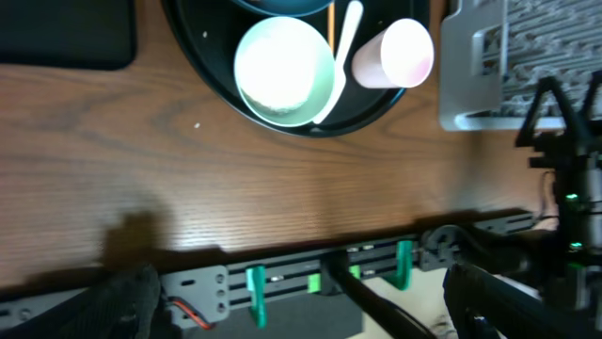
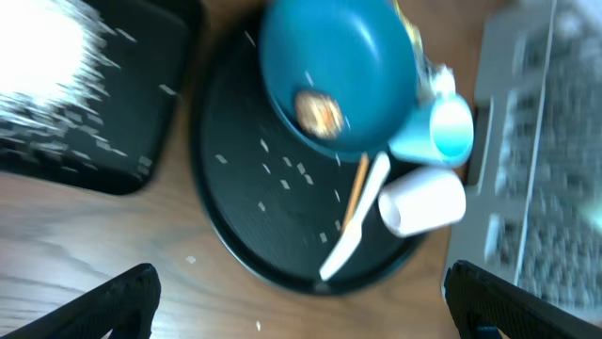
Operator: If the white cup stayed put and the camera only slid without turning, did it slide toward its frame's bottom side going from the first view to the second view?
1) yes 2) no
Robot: 2) no
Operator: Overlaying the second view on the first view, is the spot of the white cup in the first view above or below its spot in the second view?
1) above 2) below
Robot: 1) above
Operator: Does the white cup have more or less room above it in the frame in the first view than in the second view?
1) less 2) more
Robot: 1) less
